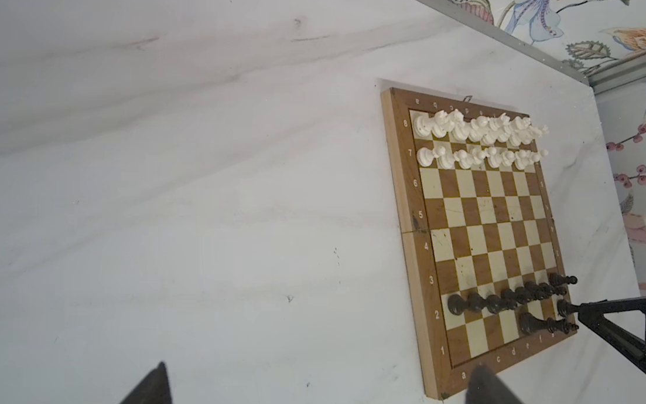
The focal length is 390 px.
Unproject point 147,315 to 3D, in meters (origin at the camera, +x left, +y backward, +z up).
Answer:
(0.096, -0.220, -0.057)

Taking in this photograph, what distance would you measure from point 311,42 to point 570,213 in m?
0.42

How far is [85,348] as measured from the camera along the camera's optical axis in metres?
0.20

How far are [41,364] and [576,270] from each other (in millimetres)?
553

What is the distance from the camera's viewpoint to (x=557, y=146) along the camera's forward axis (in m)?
0.55

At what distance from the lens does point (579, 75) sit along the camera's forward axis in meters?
0.68

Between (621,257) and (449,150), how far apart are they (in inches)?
16.32

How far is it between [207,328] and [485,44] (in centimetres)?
44.7

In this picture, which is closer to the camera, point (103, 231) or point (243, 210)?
point (103, 231)

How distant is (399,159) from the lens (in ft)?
1.11

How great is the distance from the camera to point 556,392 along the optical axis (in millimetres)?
434

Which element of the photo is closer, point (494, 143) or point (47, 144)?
point (47, 144)

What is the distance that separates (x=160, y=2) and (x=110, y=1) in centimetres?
3.1

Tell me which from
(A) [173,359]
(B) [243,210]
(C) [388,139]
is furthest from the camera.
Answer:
(C) [388,139]

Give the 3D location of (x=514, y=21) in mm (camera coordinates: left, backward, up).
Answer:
(-277, -553, 245)

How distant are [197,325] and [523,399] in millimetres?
334

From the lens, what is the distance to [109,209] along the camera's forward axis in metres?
0.22

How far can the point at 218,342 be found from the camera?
0.787 feet

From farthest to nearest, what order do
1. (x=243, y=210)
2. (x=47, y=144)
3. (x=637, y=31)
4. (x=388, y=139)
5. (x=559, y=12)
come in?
(x=637, y=31)
(x=559, y=12)
(x=388, y=139)
(x=243, y=210)
(x=47, y=144)

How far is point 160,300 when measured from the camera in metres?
0.23

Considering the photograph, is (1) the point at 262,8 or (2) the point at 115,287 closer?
(2) the point at 115,287

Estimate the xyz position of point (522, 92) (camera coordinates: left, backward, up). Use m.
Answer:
(-0.265, -0.515, 0.137)

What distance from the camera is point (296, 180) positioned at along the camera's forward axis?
28.9 cm
